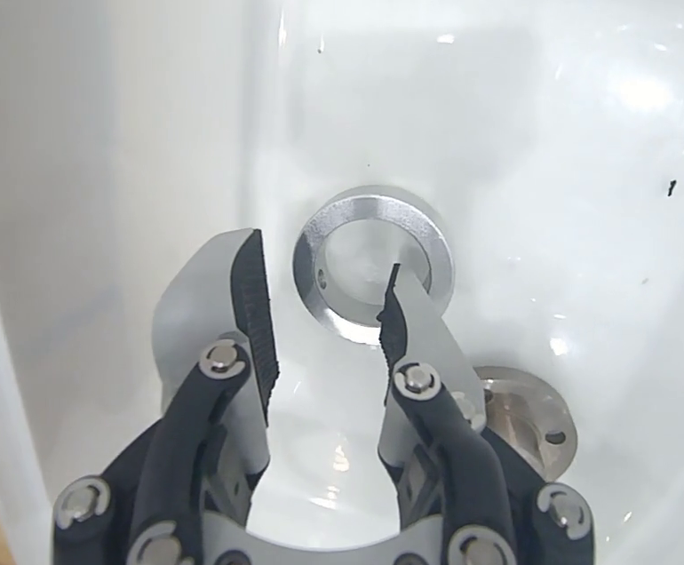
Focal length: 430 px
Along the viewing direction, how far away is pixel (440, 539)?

6.5cm

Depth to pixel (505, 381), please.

14.7cm

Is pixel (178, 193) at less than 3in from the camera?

nope

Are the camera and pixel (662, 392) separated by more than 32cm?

nope

